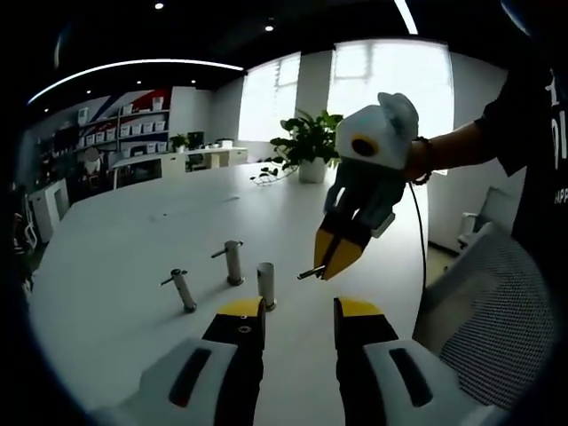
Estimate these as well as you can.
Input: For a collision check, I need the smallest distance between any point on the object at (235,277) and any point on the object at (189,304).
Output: 6.5 centimetres
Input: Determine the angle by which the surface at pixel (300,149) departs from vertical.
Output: 18°
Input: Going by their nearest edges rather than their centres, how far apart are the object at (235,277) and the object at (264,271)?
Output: 4.7 centimetres
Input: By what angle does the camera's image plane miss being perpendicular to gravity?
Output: 68°
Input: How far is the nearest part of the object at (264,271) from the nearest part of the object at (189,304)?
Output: 8.3 centimetres
